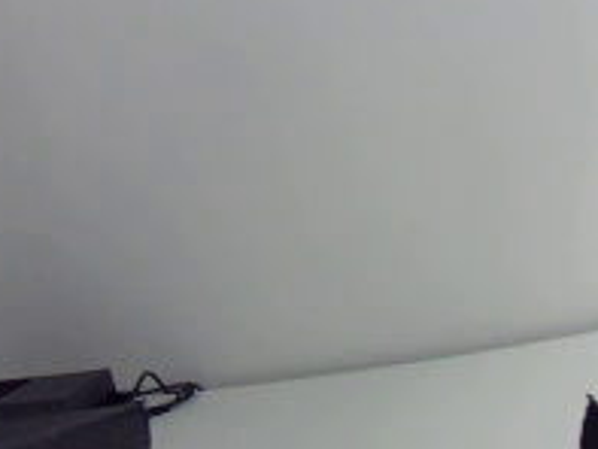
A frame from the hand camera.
[INFO] the surface at (77, 362) depth (from camera): 0.939 m
[INFO] the surface at (408, 238) to the surface at (47, 298) straight line: 0.514 m
[INFO] sensor-to-surface at (253, 420) distance: 0.732 m
